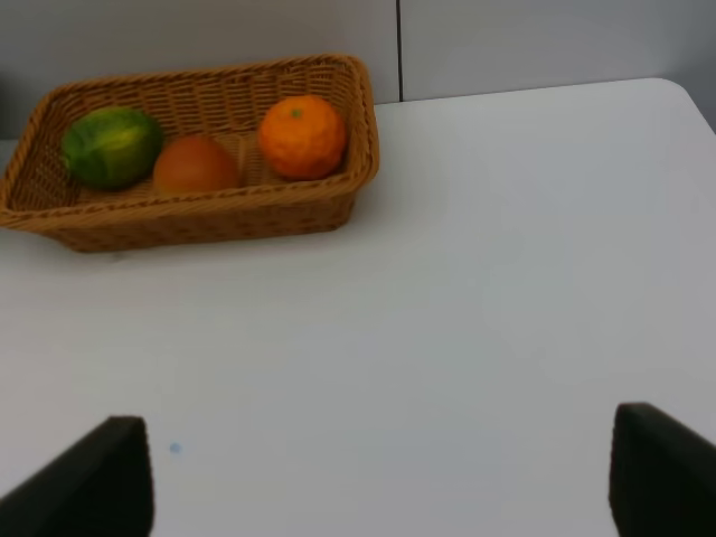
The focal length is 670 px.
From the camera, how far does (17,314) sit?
53.4cm

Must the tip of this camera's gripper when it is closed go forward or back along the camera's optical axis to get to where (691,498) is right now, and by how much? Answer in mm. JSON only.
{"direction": "back", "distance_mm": 21}

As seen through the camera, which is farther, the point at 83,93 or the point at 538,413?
the point at 83,93

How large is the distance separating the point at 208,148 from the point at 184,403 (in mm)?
217

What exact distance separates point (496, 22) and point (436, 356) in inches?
13.97

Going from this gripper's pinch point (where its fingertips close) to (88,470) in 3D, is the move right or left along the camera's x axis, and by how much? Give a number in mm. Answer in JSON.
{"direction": "left", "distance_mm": 45}

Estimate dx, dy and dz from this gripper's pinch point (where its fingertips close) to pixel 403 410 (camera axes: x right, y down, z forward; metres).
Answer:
(0.026, 0.059, 0.324)

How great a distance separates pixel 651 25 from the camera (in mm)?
661

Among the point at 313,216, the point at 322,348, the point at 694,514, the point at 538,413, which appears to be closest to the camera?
the point at 694,514

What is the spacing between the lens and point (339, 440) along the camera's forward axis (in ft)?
1.418

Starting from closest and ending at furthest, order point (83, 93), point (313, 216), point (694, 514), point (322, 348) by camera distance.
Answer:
point (694, 514) → point (322, 348) → point (313, 216) → point (83, 93)

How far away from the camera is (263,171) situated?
62.5cm

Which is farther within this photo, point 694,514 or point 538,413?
point 538,413

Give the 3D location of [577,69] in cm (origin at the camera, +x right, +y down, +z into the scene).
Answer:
(22.7, -20.8, 69.6)

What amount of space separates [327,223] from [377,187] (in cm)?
7.7

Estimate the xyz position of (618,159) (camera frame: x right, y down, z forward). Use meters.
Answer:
(0.237, -0.103, 0.614)

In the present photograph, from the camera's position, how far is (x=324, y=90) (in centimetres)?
65.9

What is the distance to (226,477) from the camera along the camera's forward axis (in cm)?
42.0

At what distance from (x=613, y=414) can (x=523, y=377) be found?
0.195 ft

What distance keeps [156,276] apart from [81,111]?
202mm

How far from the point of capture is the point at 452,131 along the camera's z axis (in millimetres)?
667

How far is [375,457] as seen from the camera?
0.422m

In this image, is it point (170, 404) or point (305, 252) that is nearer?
point (170, 404)

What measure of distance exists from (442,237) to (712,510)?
470 millimetres

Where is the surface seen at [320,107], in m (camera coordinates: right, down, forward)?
(-0.031, -0.145, 0.591)

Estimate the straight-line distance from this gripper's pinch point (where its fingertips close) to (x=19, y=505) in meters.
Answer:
0.058

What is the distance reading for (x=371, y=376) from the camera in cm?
46.5
